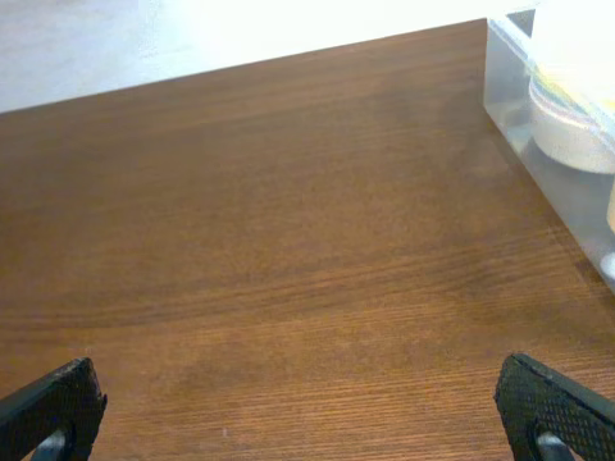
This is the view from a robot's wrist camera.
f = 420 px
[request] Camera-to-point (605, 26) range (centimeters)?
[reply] 36.3
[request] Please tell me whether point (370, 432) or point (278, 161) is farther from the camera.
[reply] point (278, 161)
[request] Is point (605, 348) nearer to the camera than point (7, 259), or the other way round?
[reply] point (605, 348)
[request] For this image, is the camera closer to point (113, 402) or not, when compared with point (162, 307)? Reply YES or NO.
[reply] YES.
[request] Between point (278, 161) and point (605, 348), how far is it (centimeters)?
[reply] 28.9
